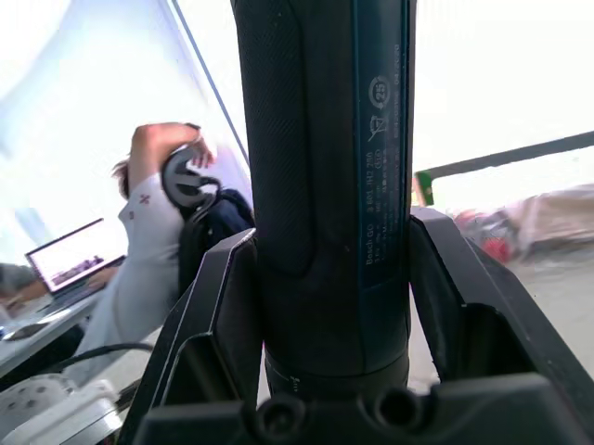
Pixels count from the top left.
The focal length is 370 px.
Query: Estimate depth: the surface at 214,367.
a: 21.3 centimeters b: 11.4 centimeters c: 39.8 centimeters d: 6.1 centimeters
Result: d
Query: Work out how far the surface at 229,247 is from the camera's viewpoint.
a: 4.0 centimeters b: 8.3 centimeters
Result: b
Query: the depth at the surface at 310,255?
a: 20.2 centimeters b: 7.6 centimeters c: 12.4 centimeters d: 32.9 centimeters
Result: b
